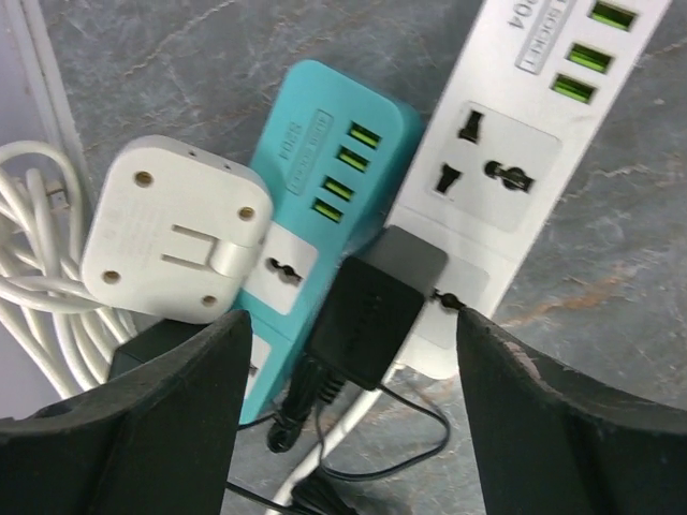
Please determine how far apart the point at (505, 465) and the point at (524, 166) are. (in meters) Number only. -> 0.094
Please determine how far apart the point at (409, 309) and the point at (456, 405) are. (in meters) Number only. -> 0.107
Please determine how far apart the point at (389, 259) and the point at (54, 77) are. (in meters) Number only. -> 0.221
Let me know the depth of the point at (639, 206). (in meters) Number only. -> 0.166
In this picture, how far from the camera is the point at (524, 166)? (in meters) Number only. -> 0.150
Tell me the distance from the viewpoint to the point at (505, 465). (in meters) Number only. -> 0.098
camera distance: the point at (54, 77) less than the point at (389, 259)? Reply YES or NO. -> NO
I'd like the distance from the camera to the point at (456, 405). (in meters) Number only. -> 0.210
